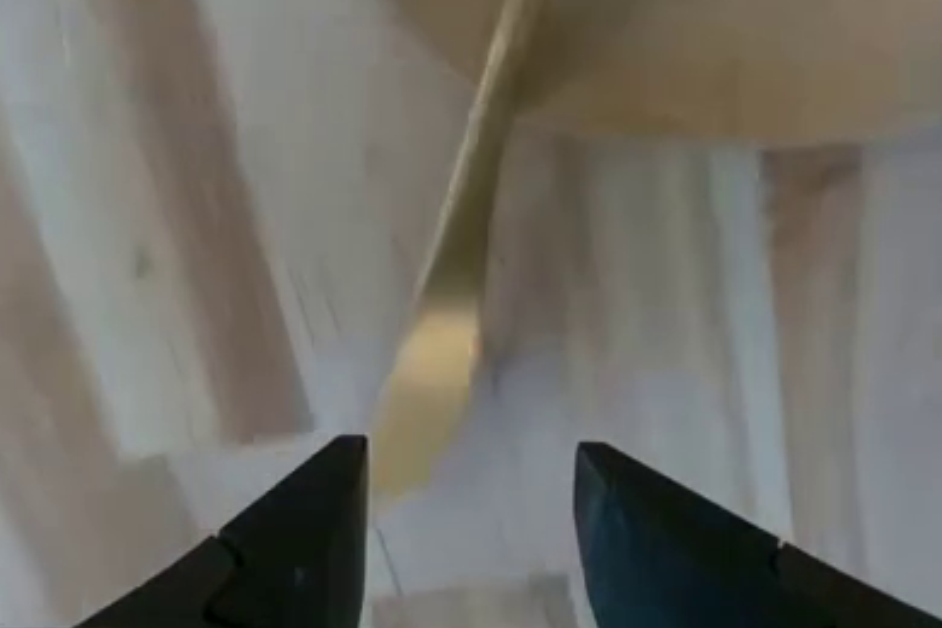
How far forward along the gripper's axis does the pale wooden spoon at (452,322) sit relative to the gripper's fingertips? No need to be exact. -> 4 cm forward.
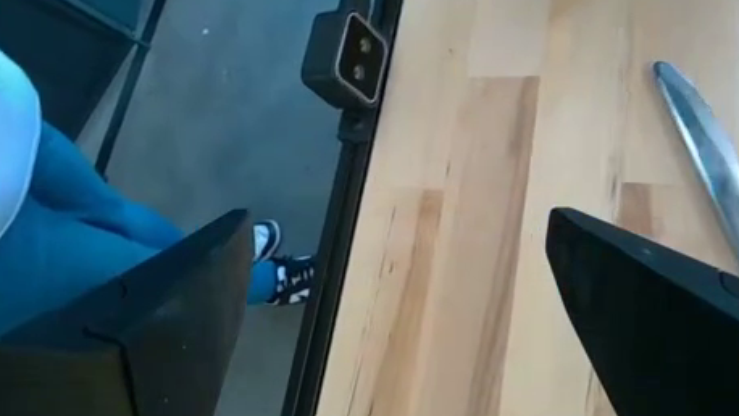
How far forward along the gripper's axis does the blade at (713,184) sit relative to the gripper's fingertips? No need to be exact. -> 11 cm forward.
